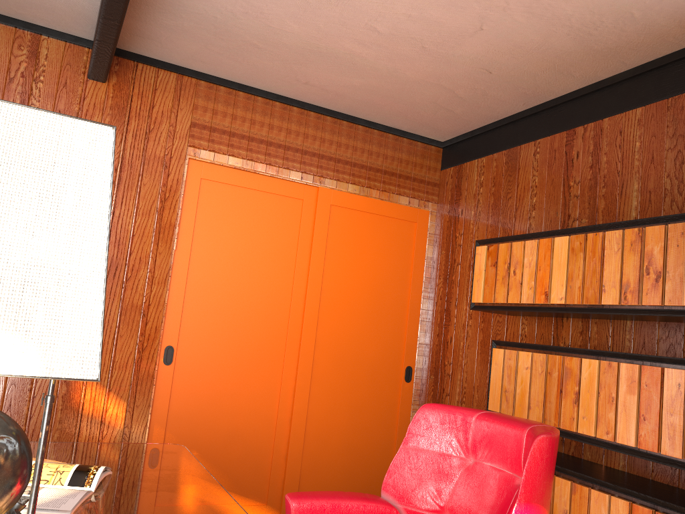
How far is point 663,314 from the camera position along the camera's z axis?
2.25 m

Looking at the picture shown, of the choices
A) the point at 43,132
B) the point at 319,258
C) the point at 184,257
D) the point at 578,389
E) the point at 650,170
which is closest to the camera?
the point at 43,132

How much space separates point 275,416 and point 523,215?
6.29ft

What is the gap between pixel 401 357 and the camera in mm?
4045

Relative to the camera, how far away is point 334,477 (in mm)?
3771

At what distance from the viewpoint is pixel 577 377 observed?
253 cm

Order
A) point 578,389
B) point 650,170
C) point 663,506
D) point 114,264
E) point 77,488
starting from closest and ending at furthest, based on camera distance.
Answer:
point 77,488 < point 663,506 < point 578,389 < point 650,170 < point 114,264

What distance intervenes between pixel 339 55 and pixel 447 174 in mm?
1407

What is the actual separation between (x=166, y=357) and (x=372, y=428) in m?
1.43

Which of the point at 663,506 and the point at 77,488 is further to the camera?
the point at 663,506

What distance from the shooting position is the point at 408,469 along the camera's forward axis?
1979mm

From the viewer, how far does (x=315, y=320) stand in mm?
3764

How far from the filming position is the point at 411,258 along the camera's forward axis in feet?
13.6

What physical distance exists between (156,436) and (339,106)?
2267mm

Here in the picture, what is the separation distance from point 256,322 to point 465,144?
184cm

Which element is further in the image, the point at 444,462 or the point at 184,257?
the point at 184,257

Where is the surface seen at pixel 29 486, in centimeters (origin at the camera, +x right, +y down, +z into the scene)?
(-85, 62, 161)

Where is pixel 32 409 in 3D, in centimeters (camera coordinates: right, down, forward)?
(-158, 77, 302)

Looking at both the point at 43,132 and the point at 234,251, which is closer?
the point at 43,132

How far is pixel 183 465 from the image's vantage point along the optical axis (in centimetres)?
211

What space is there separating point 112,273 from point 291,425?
140 cm

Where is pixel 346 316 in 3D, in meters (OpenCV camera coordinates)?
(0.02, 0.39, 3.88)

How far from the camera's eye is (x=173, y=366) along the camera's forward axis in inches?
133
